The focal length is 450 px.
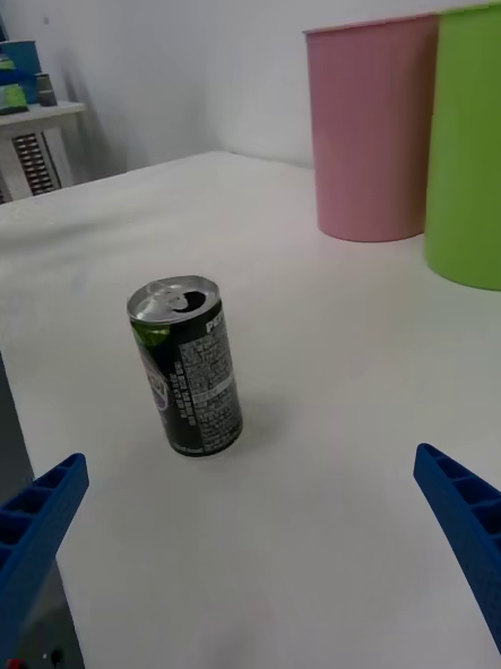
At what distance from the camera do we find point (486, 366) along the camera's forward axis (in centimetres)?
32.6

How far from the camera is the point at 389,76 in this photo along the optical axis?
440 millimetres

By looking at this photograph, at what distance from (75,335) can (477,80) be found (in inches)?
16.20

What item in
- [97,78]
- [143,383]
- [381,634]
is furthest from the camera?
[97,78]

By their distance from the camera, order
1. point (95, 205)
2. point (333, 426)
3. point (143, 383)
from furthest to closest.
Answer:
point (95, 205) > point (143, 383) > point (333, 426)

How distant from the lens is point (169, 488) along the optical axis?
0.869 feet

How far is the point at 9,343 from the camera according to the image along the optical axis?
0.435m

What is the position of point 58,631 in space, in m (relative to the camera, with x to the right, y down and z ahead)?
(-0.089, 0.137, 0.201)

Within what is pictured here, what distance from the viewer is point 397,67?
435mm

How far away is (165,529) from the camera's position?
242 mm

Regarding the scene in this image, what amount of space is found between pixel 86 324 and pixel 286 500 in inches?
11.57

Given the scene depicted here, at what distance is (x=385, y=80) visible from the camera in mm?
443

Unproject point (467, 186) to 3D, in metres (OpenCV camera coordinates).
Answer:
(0.190, -0.130, 0.388)

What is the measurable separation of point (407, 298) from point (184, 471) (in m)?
0.266

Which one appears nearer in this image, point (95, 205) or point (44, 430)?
point (44, 430)

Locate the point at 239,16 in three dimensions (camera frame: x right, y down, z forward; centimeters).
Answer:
(-2.3, -63.7, 88.2)

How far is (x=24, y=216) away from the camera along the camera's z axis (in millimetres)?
840

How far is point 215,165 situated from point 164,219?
366mm

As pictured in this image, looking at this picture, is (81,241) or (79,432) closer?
(79,432)

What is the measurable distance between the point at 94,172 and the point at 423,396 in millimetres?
2468

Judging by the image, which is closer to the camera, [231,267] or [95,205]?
[231,267]

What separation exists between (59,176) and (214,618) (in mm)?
3424

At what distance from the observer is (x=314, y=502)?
0.807ft
